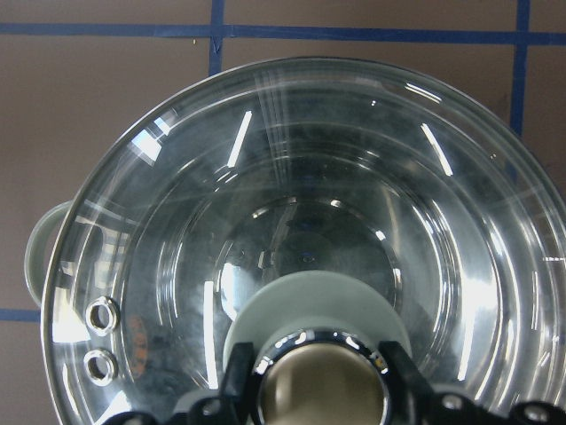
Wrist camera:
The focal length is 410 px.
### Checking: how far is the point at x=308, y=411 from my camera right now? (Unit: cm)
The point at x=308, y=411 appears at a camera distance of 12.3 cm.

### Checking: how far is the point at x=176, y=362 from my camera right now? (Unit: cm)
The point at x=176, y=362 appears at a camera distance of 21.3 cm.

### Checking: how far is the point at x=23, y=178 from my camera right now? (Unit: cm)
The point at x=23, y=178 appears at a camera distance of 34.1 cm.

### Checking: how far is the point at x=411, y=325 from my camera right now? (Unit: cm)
The point at x=411, y=325 appears at a camera distance of 26.2 cm.

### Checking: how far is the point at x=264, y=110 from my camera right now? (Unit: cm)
The point at x=264, y=110 appears at a camera distance of 19.1 cm.

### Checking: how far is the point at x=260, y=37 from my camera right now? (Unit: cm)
The point at x=260, y=37 appears at a camera distance of 32.6 cm.

